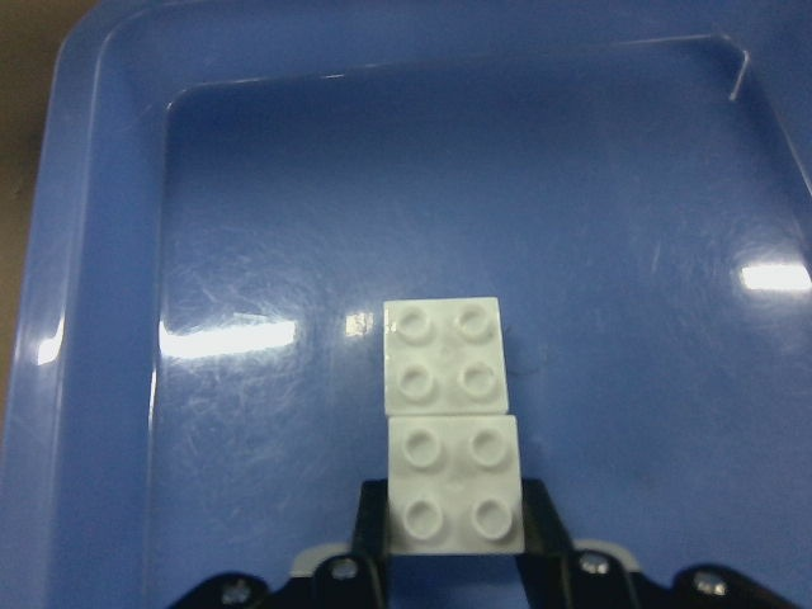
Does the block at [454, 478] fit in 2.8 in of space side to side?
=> Yes.
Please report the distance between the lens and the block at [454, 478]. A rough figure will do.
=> 14 cm.
